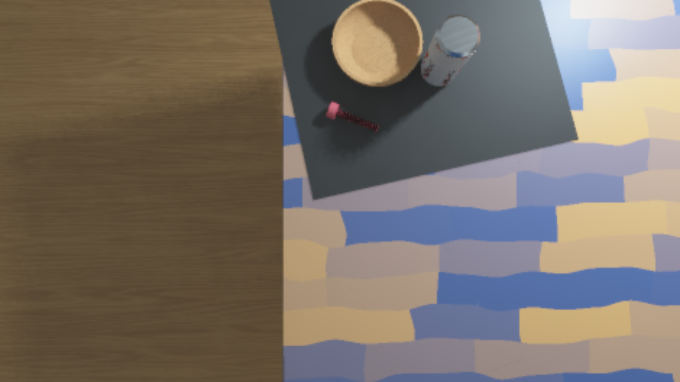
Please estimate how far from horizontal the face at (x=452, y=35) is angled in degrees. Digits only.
0
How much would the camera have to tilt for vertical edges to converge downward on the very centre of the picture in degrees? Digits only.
3
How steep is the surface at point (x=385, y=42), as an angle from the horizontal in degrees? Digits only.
0
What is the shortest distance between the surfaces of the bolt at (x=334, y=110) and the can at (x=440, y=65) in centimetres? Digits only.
9.6
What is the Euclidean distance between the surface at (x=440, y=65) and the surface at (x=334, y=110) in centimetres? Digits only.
15.8
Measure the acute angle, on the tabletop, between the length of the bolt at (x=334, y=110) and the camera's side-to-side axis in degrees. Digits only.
22
